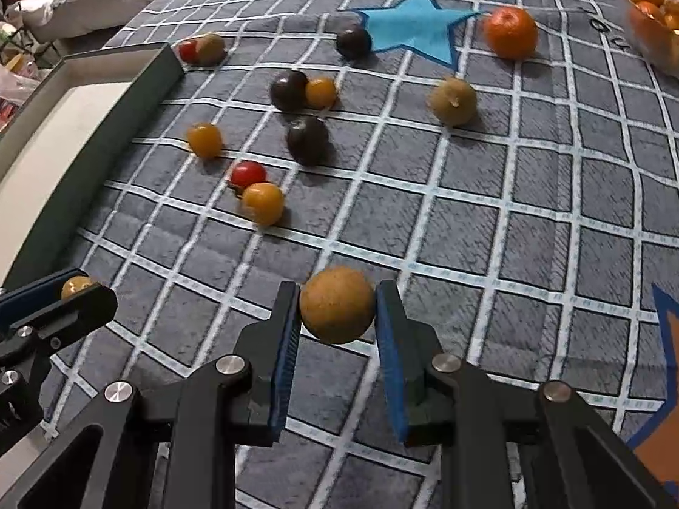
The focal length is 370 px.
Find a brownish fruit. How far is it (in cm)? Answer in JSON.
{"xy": [337, 305], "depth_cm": 10.7}
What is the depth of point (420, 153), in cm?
20.1
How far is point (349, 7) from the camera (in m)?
0.306
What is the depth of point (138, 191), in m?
0.230
